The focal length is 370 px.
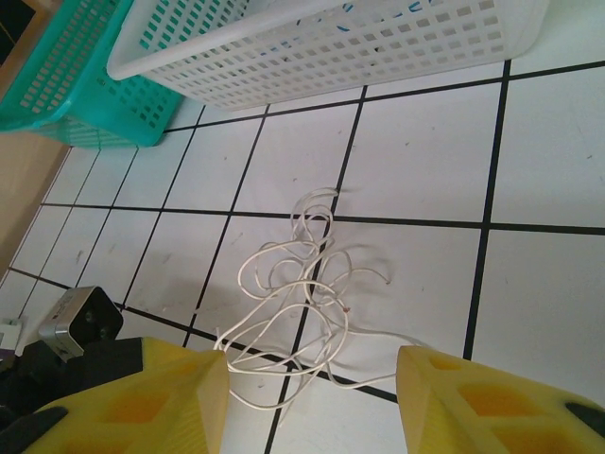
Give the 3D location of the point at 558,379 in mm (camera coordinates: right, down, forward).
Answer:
(112, 65, 162)

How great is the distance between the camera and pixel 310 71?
0.886 ft

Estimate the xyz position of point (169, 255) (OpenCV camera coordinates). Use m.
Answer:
(-0.121, 0.023, 0.341)

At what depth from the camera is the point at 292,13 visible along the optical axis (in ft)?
0.632

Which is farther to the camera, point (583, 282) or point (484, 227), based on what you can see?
point (484, 227)

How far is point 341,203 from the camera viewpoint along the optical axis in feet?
0.856

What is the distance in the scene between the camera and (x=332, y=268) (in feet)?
0.805

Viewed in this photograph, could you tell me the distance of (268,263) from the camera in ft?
0.904

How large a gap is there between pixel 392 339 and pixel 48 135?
0.482 meters

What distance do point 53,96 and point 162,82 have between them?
0.973 feet

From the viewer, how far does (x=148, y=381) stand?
0.074 metres

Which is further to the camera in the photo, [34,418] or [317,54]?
[317,54]

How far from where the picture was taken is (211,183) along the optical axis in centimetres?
35.0

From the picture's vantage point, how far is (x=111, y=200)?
0.442 meters

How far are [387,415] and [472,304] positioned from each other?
0.239 ft

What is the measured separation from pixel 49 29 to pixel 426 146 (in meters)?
0.542

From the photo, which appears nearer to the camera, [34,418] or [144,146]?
[34,418]
